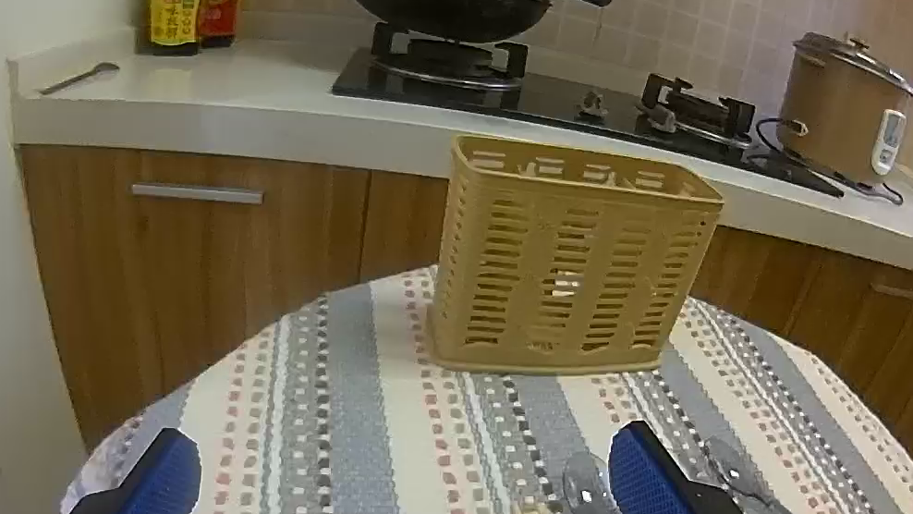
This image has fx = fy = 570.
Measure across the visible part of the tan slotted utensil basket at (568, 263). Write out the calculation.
Real size ≈ 15.9 cm
Edges: (560, 372), (590, 152)
Size in pixels = √((590 − 560)² + (372 − 152)²) = 222 px
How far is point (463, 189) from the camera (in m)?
0.331
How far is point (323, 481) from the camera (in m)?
0.292
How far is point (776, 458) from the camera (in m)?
0.328
